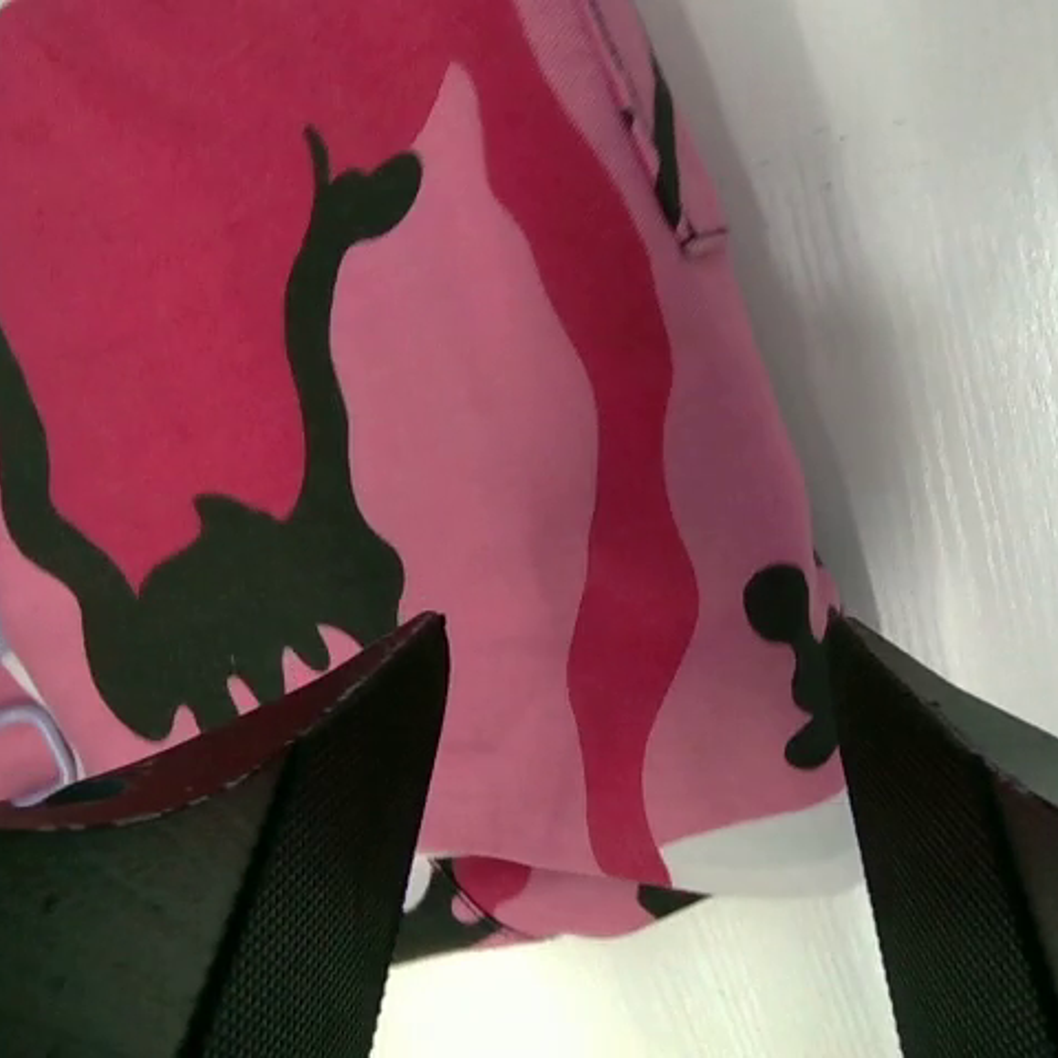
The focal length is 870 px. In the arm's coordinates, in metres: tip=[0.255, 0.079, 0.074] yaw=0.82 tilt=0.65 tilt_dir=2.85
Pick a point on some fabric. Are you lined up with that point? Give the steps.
Fabric: at (344, 329)
Where the gripper would land if lowered straight down: (673, 586)
Offset right in the picture: about -0.077 m
Offset up in the picture: about 0.047 m
Picture right, in the arm's axes = (cos(yaw), sin(yaw)) = (cos(0.82), sin(0.82)) = (0.682, 0.731)
Picture up, in the arm's axes = (-sin(yaw), cos(yaw)) = (-0.731, 0.682)
Move = offset right * picture right + offset up * picture up = -0.077 * (0.682, 0.731) + 0.047 * (-0.731, 0.682) = (-0.087, -0.024) m
New position = tip + move = (0.255, 0.079) + (-0.087, -0.024) = (0.168, 0.055) m
Distance to move = sqrt((-0.087)^2 + (-0.024)^2) = 0.090 m
Lined up (within 0.02 m)? 0.090 >= 0.02, so no
